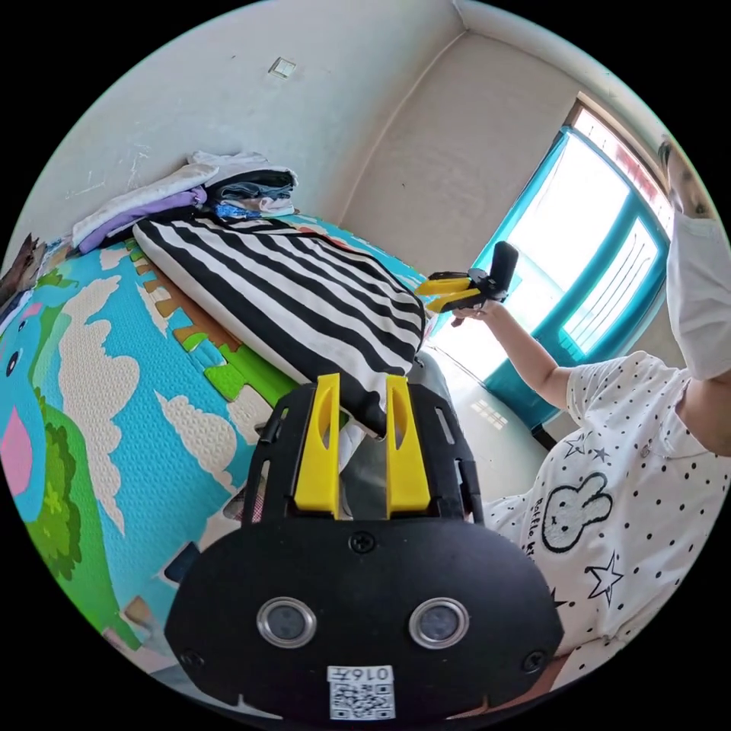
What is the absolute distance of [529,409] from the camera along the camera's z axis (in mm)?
2041

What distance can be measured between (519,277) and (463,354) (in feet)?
3.36

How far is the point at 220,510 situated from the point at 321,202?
200.7 cm

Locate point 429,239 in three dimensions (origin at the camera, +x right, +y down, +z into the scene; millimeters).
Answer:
(529, -1145, 1590)

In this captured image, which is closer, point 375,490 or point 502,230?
point 375,490

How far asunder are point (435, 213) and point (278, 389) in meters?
1.94

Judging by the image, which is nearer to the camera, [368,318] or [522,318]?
[368,318]

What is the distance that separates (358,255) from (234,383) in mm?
568

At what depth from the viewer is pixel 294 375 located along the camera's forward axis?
0.790 feet

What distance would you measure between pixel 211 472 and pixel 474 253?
80.07 inches

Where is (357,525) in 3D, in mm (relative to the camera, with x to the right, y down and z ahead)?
(-3, 41, 49)

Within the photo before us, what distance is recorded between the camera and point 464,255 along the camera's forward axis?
1.55 m

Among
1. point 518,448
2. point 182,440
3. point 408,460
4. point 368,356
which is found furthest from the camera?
point 518,448

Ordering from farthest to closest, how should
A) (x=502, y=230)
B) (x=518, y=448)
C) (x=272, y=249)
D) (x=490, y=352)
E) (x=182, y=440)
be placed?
(x=490, y=352), (x=518, y=448), (x=502, y=230), (x=272, y=249), (x=182, y=440)

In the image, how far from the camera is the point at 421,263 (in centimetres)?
172.6

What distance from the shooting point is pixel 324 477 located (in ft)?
0.22

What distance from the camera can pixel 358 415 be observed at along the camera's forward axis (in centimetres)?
23.6

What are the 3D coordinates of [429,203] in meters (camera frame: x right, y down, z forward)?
(0.517, -1.419, 1.424)

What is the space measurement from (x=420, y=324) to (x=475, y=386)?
1.96m

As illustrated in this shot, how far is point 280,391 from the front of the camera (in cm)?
23.4

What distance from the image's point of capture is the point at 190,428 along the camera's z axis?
0.530ft

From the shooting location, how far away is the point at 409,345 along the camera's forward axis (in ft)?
1.24

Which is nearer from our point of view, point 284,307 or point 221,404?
point 221,404
